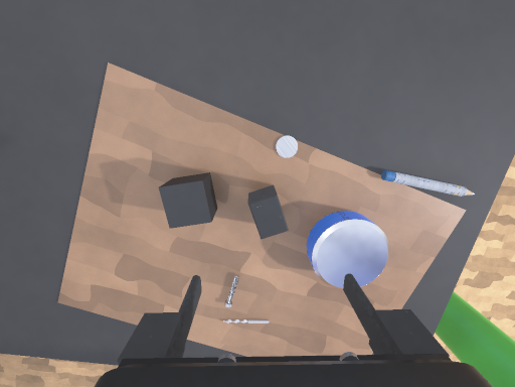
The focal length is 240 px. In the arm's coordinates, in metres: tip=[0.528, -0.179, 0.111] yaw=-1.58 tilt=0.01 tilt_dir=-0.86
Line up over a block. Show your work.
Block: pixel (267, 212)
Spot straight below the gripper: (262, 209)
Offset right in the picture ≈ 0.004 m
Offset up in the picture ≈ -0.003 m
Picture right, in the arm's axes = (cos(yaw), sin(yaw)) = (cos(-1.58), sin(-1.58)) = (-0.009, -1.000)
Picture up, in the arm's axes = (-sin(yaw), cos(yaw)) = (1.000, -0.009)
Move = offset right × picture right + offset up × picture up = 0.004 × (-0.009, -1.000) + (-0.003) × (1.000, -0.009) = (-0.003, -0.004) m
New position = tip + move = (0.528, -0.179) + (-0.003, -0.004) = (0.525, -0.183) m
Distance to move = √((-0.003)² + (-0.004)²) = 0.005 m
Lined up to begin with (within 0.02 m)? 0.005 < 0.02, so yes
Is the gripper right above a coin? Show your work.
Coin: pixel (287, 146)
Spot straight below the gripper: (262, 209)
Offset right in the picture ≈ 0.027 m
Offset up in the picture ≈ 0.057 m
Picture right, in the arm's axes = (cos(yaw), sin(yaw)) = (cos(-1.58), sin(-1.58)) = (-0.009, -1.000)
Picture up, in the arm's axes = (-sin(yaw), cos(yaw)) = (1.000, -0.009)
Move = offset right × picture right + offset up × picture up = 0.027 × (-0.009, -1.000) + 0.057 × (1.000, -0.009) = (0.057, -0.028) m
New position = tip + move = (0.528, -0.179) + (0.057, -0.028) = (0.585, -0.207) m
Distance to move = √(0.057² + (-0.028)²) = 0.064 m
Lined up (within 0.02 m)? 0.064 ≥ 0.02, so no
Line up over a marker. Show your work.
Marker: pixel (424, 183)
Spot straight below the gripper: (262, 209)
Offset right in the picture ≈ 0.178 m
Offset up in the picture ≈ 0.017 m
Picture right, in the arm's axes = (cos(yaw), sin(yaw)) = (cos(-1.58), sin(-1.58)) = (-0.009, -1.000)
Picture up, in the arm's axes = (-sin(yaw), cos(yaw)) = (1.000, -0.009)
Move = offset right × picture right + offset up × picture up = 0.178 × (-0.009, -1.000) + 0.017 × (1.000, -0.009) = (0.015, -0.178) m
New position = tip + move = (0.528, -0.179) + (0.015, -0.178) = (0.543, -0.357) m
Distance to move = √(0.015² + (-0.178)²) = 0.179 m
Lined up to begin with (within 0.02 m)? 0.179 ≥ 0.02, so no
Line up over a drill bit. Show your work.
Drill bit: pixel (248, 320)
Spot straight below the gripper: (262, 209)
Offset right in the picture ≈ -0.016 m
Offset up in the picture ≈ -0.167 m
Picture right, in the arm's axes = (cos(yaw), sin(yaw)) = (cos(-1.58), sin(-1.58)) = (-0.009, -1.000)
Picture up, in the arm's axes = (-sin(yaw), cos(yaw)) = (1.000, -0.009)
Move = offset right × picture right + offset up × picture up = -0.016 × (-0.009, -1.000) + (-0.167) × (1.000, -0.009) = (-0.167, 0.018) m
New position = tip + move = (0.528, -0.179) + (-0.167, 0.018) = (0.361, -0.161) m
Distance to move = √((-0.167)² + 0.018²) = 0.168 m
Lined up to begin with (within 0.02 m)? 0.168 ≥ 0.02, so no
